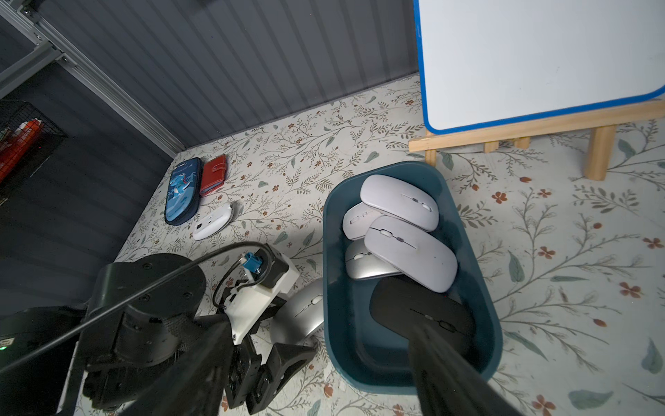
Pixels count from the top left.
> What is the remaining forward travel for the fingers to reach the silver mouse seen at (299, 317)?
The silver mouse seen at (299, 317): 147 mm.
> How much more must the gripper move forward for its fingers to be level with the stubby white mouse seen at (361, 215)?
About 250 mm along the axis.
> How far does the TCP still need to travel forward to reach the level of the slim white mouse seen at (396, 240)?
182 mm.
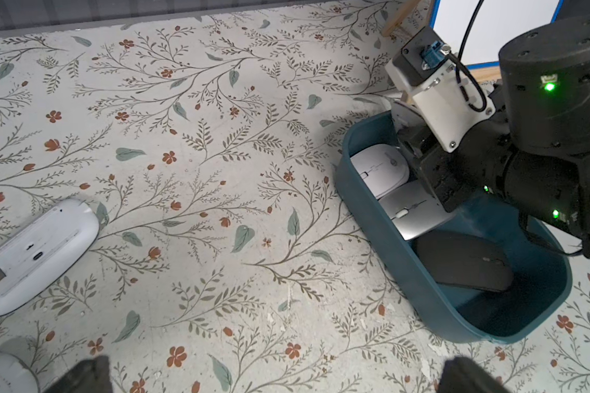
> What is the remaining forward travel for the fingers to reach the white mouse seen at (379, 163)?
The white mouse seen at (379, 163): 313 mm.
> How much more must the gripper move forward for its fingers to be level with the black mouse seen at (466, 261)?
About 236 mm along the axis.
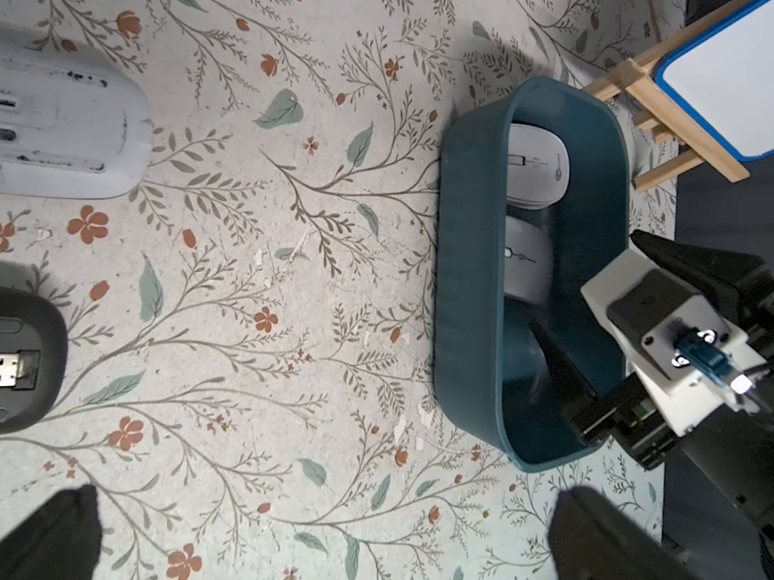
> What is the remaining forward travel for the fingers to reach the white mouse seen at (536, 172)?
The white mouse seen at (536, 172): 280 mm.
